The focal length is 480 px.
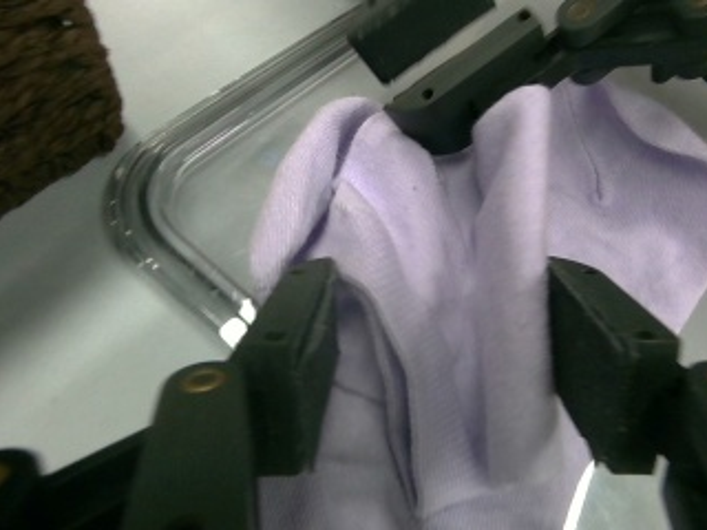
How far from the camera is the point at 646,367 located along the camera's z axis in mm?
62

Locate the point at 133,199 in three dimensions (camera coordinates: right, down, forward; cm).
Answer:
(-5.8, -1.7, 13.1)

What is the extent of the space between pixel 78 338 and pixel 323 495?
69 millimetres

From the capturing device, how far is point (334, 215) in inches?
3.92

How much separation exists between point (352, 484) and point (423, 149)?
0.073m

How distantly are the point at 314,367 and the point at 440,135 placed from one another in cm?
6.2

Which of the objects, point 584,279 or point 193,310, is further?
point 193,310

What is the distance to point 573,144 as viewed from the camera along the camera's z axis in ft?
0.466

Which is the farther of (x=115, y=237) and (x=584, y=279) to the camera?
(x=115, y=237)

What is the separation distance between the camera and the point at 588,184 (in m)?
0.140

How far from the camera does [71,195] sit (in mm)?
130

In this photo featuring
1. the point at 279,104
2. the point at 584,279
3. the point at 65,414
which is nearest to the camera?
the point at 584,279

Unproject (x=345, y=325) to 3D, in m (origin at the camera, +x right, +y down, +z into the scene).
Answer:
(-0.001, 0.012, 0.098)

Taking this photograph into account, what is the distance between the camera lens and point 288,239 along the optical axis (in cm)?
9.8

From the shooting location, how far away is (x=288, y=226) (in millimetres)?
98

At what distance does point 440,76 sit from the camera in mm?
115

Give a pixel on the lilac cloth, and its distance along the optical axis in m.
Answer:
(498, 274), 0.090 m

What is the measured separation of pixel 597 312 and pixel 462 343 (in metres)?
0.030
